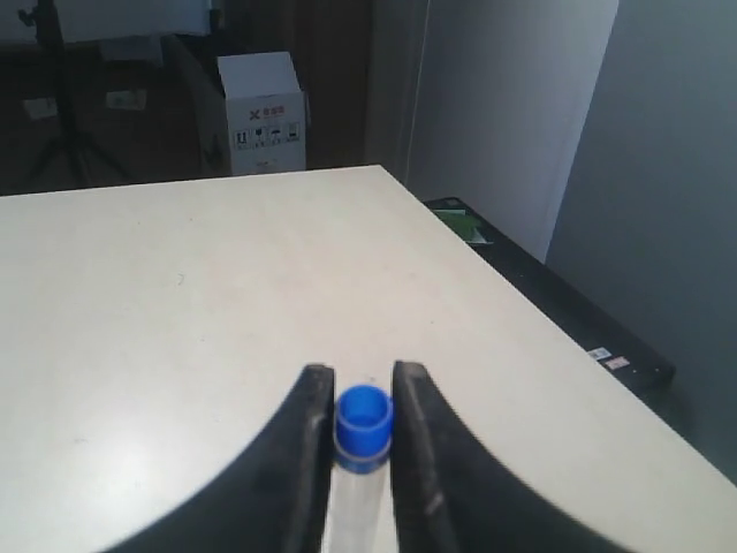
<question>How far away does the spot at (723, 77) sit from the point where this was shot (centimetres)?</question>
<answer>approx. 68.0 cm</answer>
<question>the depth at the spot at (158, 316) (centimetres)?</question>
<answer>approx. 49.0 cm</answer>
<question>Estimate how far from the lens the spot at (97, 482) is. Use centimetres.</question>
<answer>approx. 35.0 cm</answer>
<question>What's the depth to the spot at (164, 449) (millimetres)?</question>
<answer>approx. 374 mm</answer>
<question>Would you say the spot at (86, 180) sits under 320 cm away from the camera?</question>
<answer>yes</answer>
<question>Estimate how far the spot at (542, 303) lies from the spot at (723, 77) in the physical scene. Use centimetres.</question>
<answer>approx. 38.1 cm</answer>
